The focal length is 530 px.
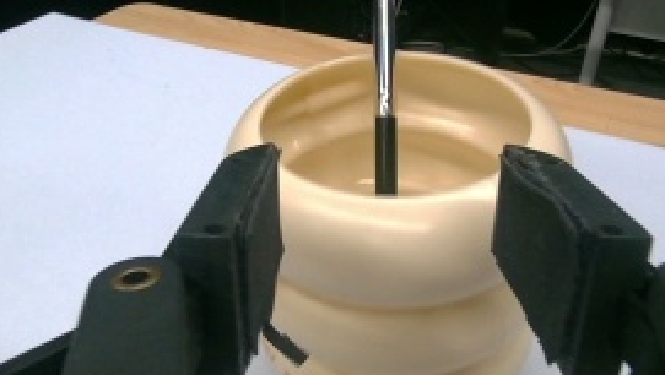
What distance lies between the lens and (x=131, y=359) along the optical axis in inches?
2.27

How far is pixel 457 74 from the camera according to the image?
17.5cm

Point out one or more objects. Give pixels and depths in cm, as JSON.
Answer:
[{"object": "cup", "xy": [406, 251], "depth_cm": 12.0}]

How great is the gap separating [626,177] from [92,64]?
0.392m

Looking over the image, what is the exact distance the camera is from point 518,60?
1843 millimetres

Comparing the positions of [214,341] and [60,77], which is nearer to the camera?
[214,341]

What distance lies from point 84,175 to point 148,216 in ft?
0.204

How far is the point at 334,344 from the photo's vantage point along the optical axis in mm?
145

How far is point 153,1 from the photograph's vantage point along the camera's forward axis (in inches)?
56.95

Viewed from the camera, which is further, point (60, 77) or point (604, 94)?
point (60, 77)

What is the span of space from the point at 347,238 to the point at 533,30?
6.176 ft

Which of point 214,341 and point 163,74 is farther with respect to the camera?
point 163,74

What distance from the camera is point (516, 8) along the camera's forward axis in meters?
1.864

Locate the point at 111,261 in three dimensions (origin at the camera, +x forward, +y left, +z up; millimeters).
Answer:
(255, 104, -35)

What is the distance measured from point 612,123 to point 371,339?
29.1cm

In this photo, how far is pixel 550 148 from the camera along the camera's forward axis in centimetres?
13.4

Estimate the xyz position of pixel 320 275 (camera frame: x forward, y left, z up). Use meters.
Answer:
(0.129, 0.003, -0.021)

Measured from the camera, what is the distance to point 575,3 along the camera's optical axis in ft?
5.133
